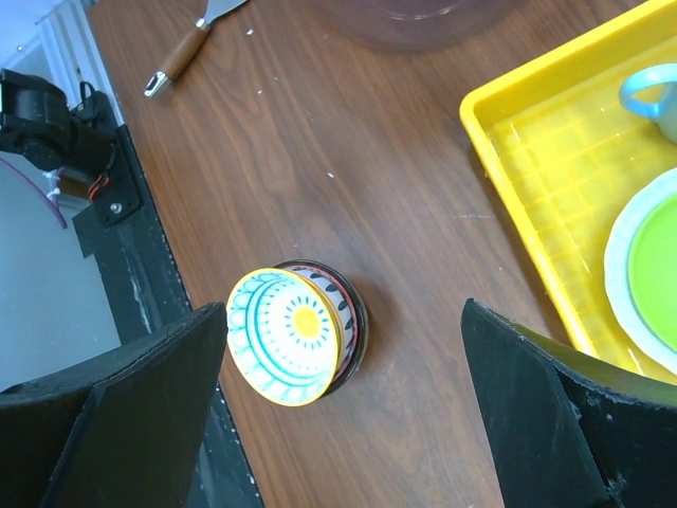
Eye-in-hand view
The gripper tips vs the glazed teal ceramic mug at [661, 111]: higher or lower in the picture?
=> lower
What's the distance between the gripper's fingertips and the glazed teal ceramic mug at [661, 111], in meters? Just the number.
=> 0.353
